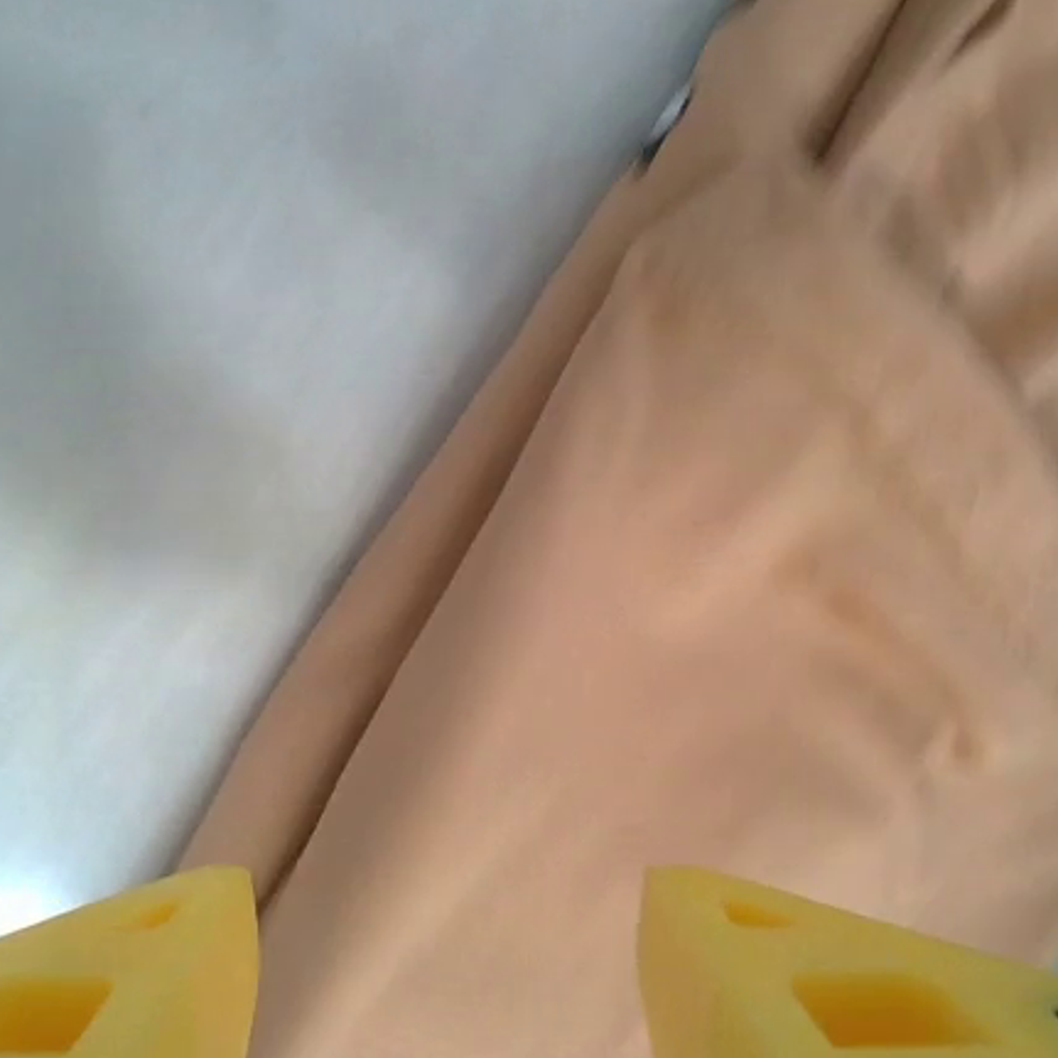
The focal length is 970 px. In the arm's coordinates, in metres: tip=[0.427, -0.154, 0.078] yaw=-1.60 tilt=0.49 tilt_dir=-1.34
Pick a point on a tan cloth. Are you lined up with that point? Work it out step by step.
Tan cloth: at (745, 587)
Spot straight below the gripper: (273, 693)
Error right in the picture ~ 0.085 m
Error up in the picture ~ 0.002 m
Picture right, in the arm's axes = (cos(yaw), sin(yaw)) = (cos(-1.60), sin(-1.60)) = (-0.029, -1.000)
Picture up, in the arm's axes = (-sin(yaw), cos(yaw)) = (1.000, -0.029)
Move = error right * picture right + error up * picture up = 0.085 * (-0.029, -1.000) + 0.002 * (1.000, -0.029) = (0.000, -0.085) m
Goal = tip + move = (0.427, -0.154) + (0.000, -0.085) = (0.427, -0.239) m
Length of the move = sqrt(0.000**2 + (-0.085)**2) = 0.085 m
Lined up (within 0.02 m)? 0.085 >= 0.02, so no
